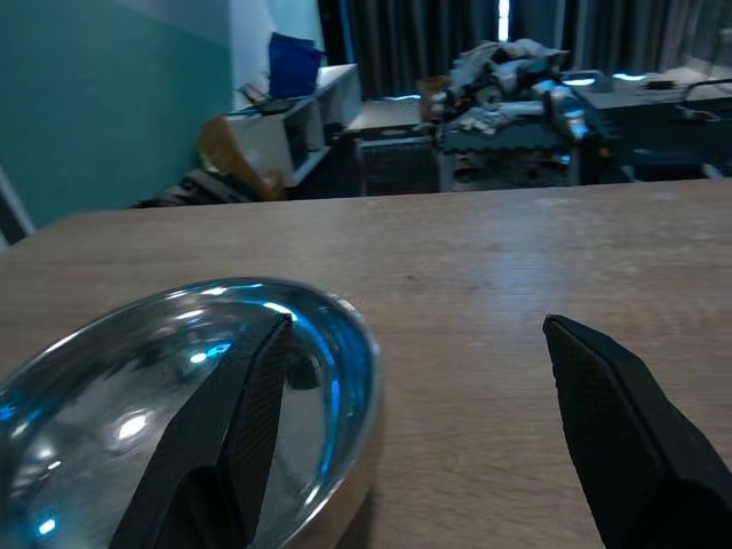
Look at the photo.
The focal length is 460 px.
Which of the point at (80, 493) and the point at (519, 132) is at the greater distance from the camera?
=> point at (519, 132)
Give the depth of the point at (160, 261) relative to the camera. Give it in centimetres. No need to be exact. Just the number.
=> 40
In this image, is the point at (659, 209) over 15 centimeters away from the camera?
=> yep
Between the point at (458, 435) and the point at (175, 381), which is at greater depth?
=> point at (175, 381)
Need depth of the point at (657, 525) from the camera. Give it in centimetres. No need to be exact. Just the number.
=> 7
